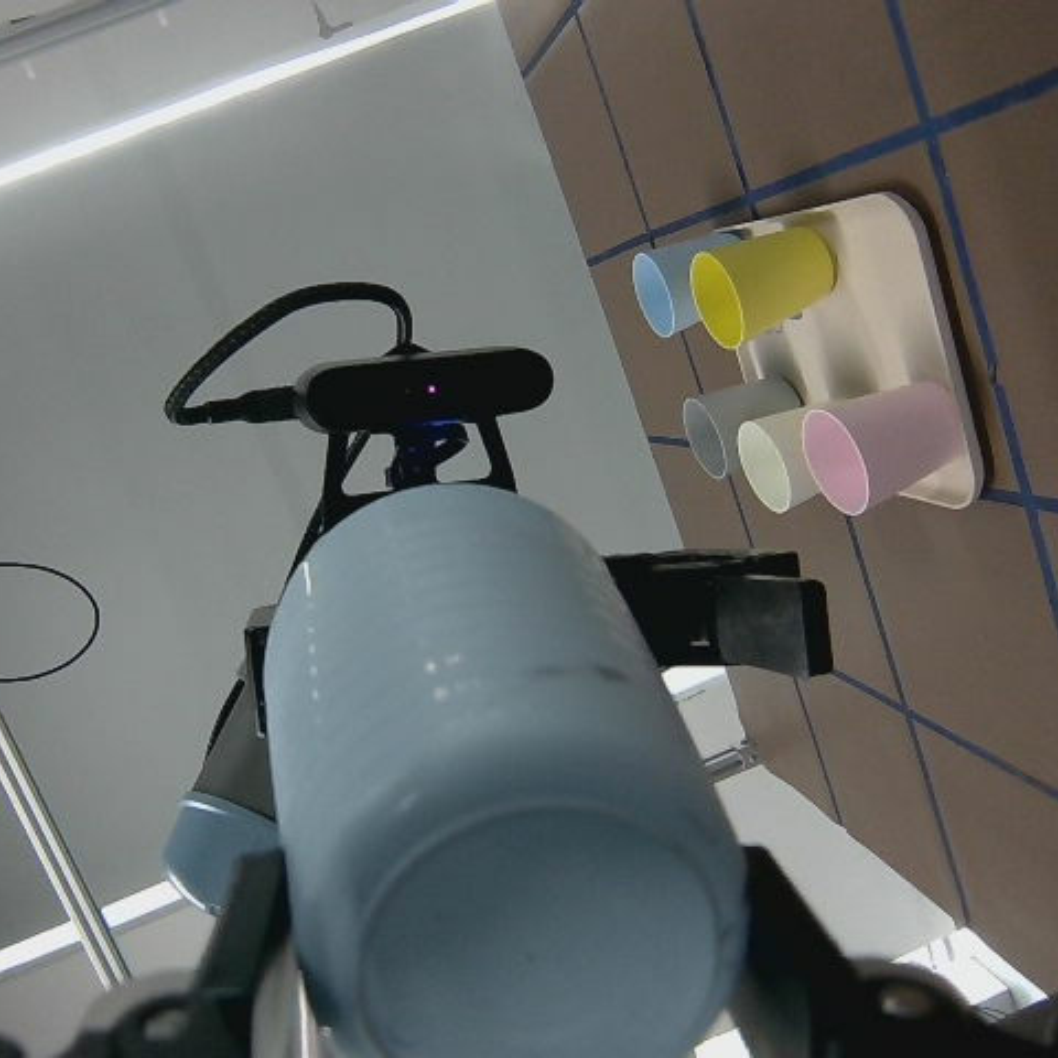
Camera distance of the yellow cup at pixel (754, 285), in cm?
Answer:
About 75.6 centimetres from the camera.
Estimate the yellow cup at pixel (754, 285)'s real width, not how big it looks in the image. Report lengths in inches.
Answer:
About 2.6 inches.
